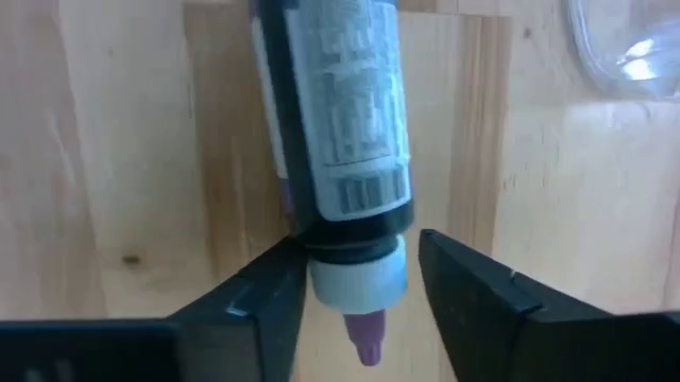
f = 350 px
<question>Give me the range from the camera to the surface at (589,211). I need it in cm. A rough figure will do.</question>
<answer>Maybe 13 centimetres.</answer>
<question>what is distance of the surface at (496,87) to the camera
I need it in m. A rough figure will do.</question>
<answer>0.12 metres or so.</answer>
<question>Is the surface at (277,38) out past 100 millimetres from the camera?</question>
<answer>no</answer>
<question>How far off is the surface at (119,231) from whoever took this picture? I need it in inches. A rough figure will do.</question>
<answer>Close to 4 inches.</answer>
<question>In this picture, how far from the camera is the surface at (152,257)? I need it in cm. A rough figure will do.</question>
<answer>Looks like 11 centimetres.</answer>
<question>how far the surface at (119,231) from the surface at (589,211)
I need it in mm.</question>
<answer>Looks like 165 millimetres.</answer>
